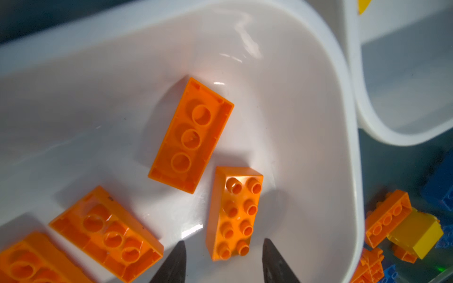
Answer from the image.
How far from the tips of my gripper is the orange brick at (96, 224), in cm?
8.2 cm
